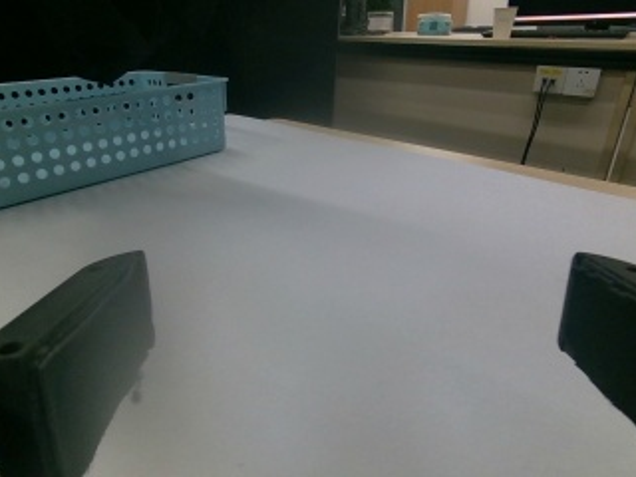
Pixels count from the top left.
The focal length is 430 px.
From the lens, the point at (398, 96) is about 165.3 centimetres away.
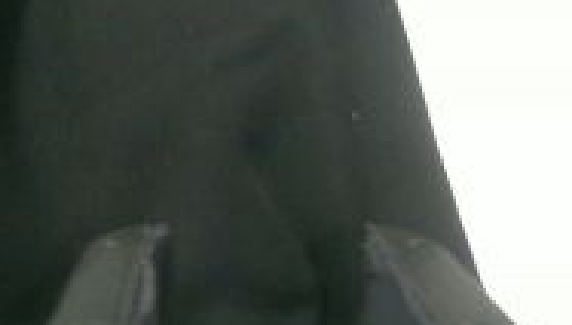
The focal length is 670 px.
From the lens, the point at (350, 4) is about 17.2 centimetres away.
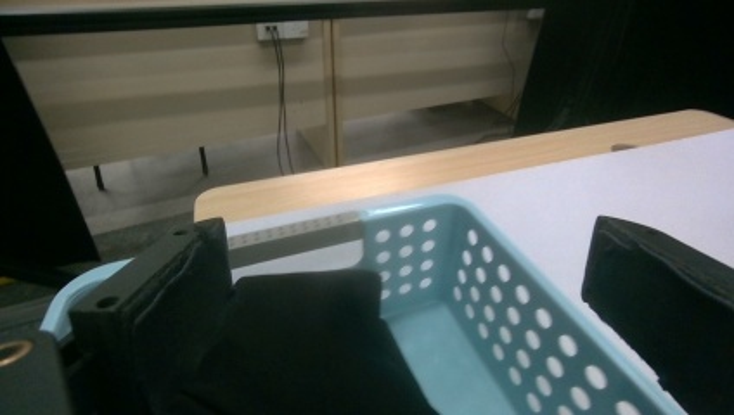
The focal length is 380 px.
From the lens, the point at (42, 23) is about 74.6 centimetres away.
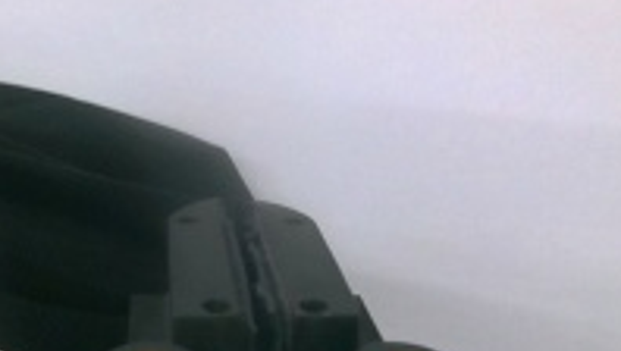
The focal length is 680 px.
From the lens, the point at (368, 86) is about 30.3 centimetres away.
